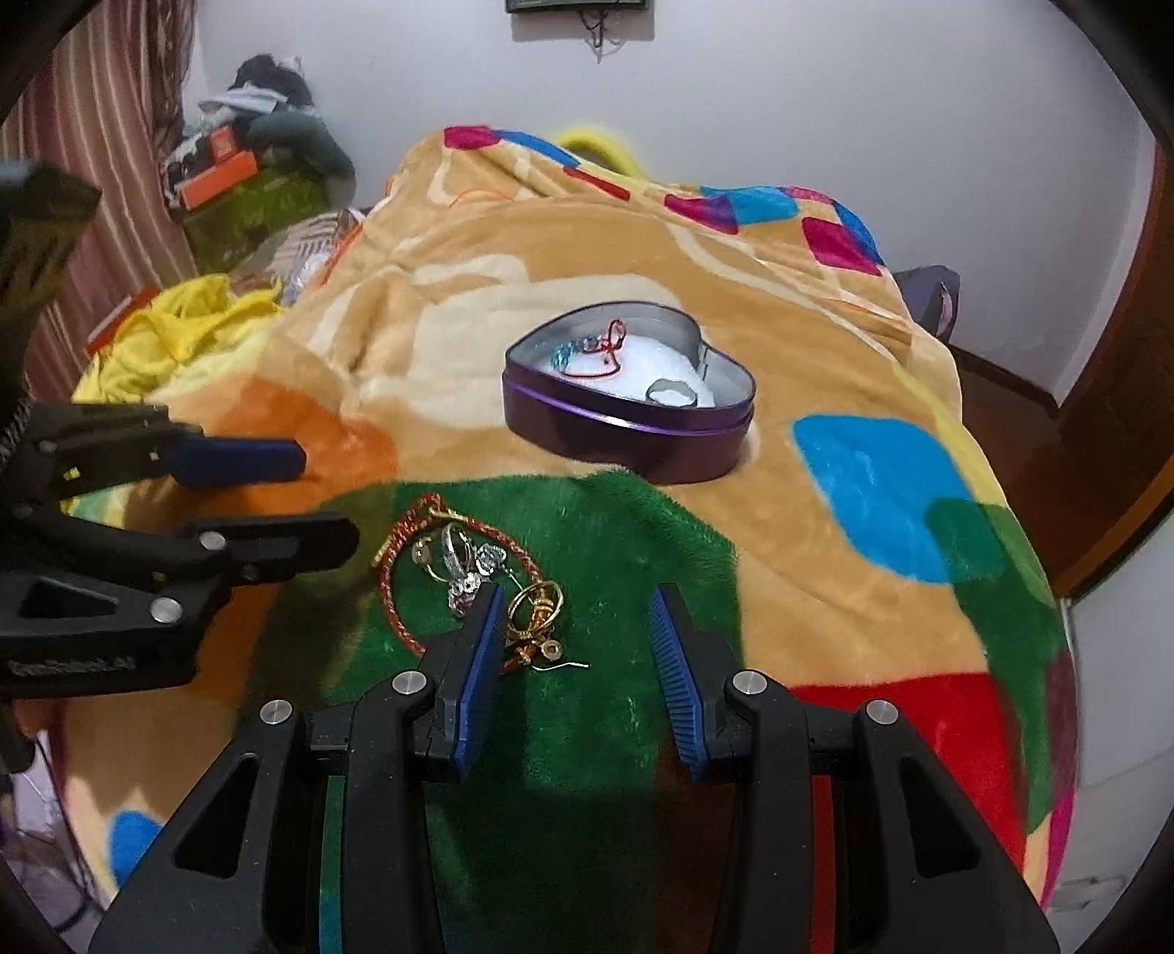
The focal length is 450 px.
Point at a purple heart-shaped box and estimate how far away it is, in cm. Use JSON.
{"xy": [670, 445], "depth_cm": 16.1}
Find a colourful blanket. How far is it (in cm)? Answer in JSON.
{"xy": [862, 555], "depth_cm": 14.5}
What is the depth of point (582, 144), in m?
1.074
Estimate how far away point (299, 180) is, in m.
1.163
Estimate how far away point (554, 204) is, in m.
0.324
